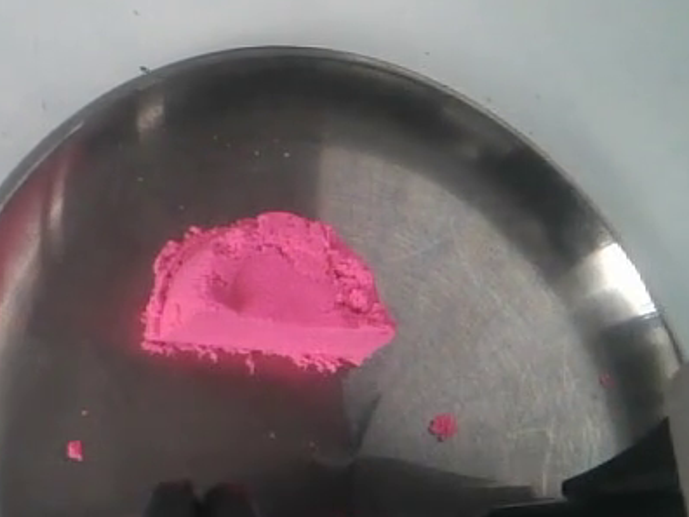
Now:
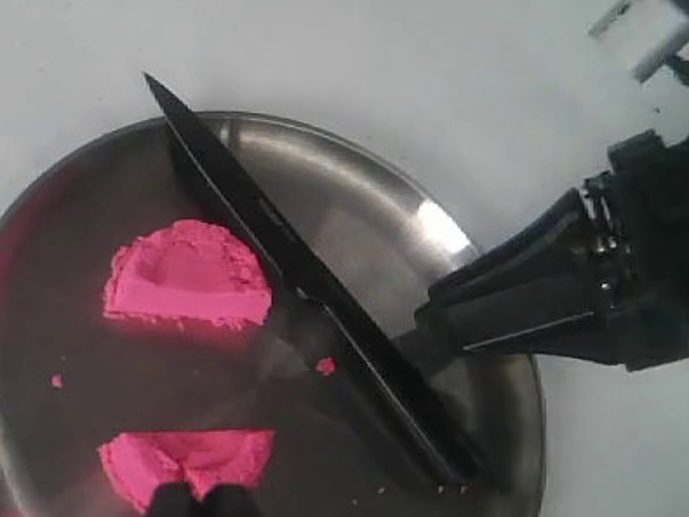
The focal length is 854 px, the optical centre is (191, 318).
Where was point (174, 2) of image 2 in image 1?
out of view
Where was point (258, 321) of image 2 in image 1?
[358, 360]
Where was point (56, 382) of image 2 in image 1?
[73, 452]
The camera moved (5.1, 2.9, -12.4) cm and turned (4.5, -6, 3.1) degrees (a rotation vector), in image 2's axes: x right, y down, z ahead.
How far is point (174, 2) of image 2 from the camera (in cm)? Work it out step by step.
Match in image 1: out of view, so can't triangulate
Depth by eye ≈ 44.3 cm
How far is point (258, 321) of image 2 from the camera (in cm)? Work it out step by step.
Match in image 1: (358, 360)
Lens distortion: small
Without the rotation = (358, 360) rotated by (-4.5, 6, -3.1) degrees = (459, 418)
Shift in x = 459 − 258 = 201 px
Pixels from centre = 459 − 191 = 268 px
Depth = (focal length × move right − pixels from centre × move ahead) ÷ shift = (854 × 5.1 − 268 × (-12.4)) ÷ 201 = (4355.4 − (-3323.2)) ÷ 201 = 7678.6 ÷ 201 = 38.2 cm
